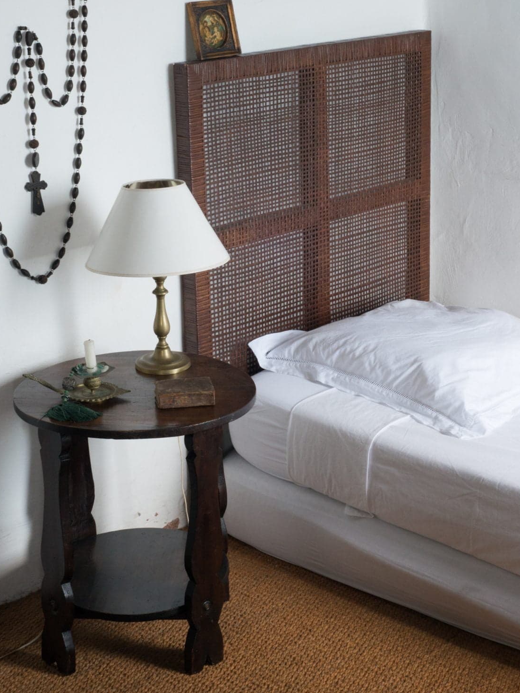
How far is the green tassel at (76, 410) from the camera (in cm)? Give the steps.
Edge pixels: (48, 409), (100, 416)
True size ~ 11.1 cm
Size in pixels = sqrt((100 - 48)**2 + (416 - 409)**2) = 52 px
Focal length ~ 990 px
Distance from the camera = focal length * true size / size in pixels = 990 * 11.1 / 52 = 211.3 cm
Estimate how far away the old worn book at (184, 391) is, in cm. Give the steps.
Edge pixels: (154, 394), (215, 391)
True size ~ 13.1 cm
Size in pixels = sqrt((215 - 154)**2 + (394 - 391)**2) = 61 px
Distance from the camera = focal length * true size / size in pixels = 990 * 13.1 / 61 = 212.6 cm
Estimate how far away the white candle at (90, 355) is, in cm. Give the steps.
Edge pixels: (88, 339), (92, 371)
True size ~ 7.3 cm
Size in pixels = sqrt((92 - 88)**2 + (371 - 339)**2) = 32 px
Distance from the camera = focal length * true size / size in pixels = 990 * 7.3 / 32 = 225.8 cm
